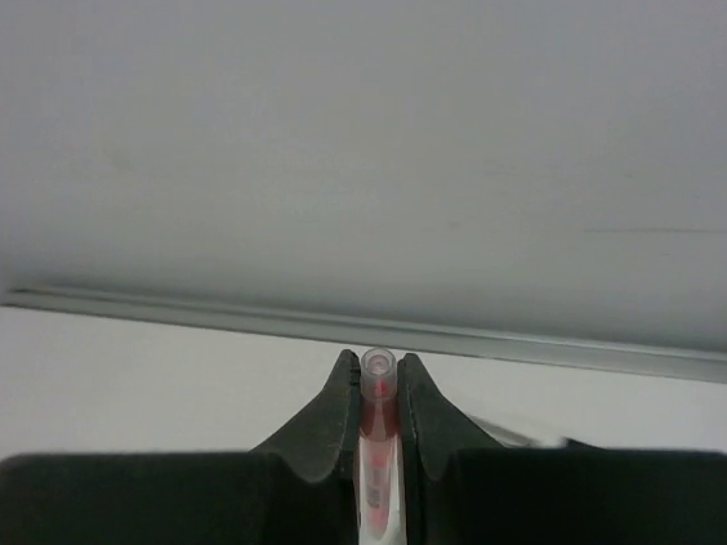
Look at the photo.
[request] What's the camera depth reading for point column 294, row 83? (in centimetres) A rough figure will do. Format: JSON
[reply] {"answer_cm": 48}
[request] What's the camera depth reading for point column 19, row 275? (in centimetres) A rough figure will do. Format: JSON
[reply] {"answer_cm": 83}
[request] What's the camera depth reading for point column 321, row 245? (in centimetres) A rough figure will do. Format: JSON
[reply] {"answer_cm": 62}
